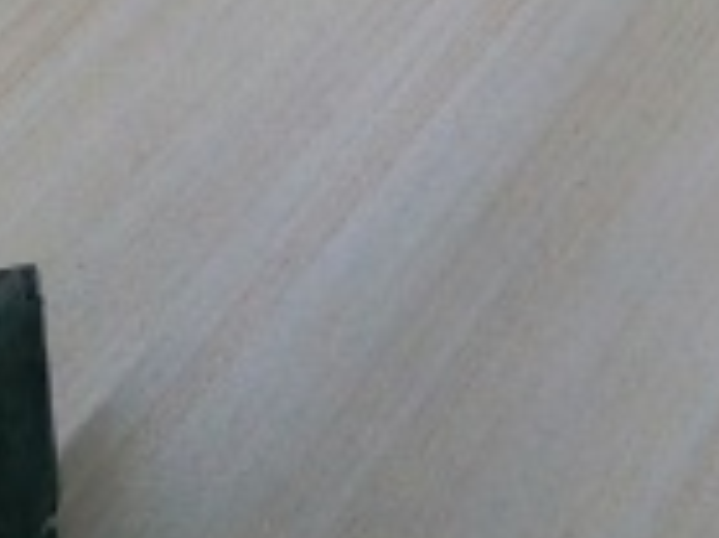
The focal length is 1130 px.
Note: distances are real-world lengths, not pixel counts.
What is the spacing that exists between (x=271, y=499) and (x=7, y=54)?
0.061m

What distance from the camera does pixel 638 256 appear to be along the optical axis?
0.377 feet

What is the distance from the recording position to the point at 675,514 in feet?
0.335

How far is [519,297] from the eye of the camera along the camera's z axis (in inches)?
4.44

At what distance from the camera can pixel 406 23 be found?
130 mm

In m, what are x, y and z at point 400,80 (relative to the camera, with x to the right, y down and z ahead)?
(0.005, -0.021, 0.126)

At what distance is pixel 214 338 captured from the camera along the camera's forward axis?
0.112 m

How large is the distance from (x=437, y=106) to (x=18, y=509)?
0.063 meters

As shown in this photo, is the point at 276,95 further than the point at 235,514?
Yes

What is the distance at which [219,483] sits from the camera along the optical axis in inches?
4.13

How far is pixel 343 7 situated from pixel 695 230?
0.156ft

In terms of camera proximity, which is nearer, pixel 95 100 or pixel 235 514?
pixel 235 514

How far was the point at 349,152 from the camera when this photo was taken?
0.398ft

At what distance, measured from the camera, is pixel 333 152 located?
0.398 feet

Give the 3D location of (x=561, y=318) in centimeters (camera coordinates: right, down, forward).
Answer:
(2.0, 0.5, 11.2)

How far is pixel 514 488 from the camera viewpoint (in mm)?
104

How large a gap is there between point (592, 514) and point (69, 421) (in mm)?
50

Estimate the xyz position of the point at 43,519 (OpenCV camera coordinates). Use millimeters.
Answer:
(-26, 21, 94)

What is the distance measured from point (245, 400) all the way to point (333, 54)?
42mm

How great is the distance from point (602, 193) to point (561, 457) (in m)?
0.030
